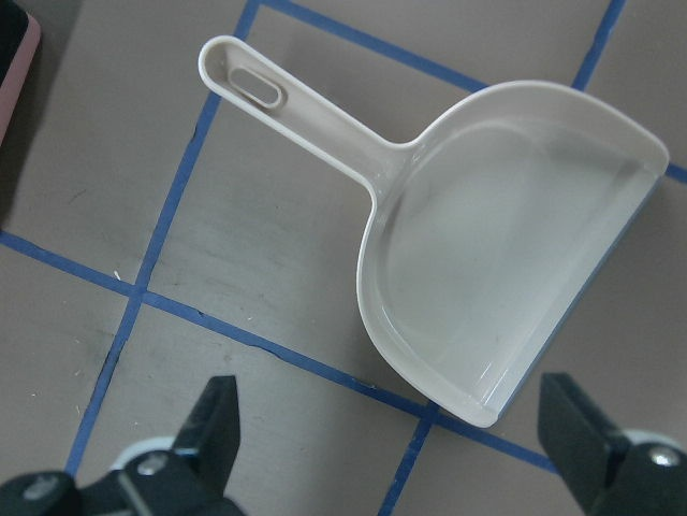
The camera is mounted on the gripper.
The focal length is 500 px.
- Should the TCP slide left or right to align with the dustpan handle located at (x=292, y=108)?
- Left.
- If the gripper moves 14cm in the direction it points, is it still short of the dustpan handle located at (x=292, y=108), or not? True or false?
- True.
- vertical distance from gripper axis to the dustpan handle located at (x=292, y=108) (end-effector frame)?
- 9.8cm up.
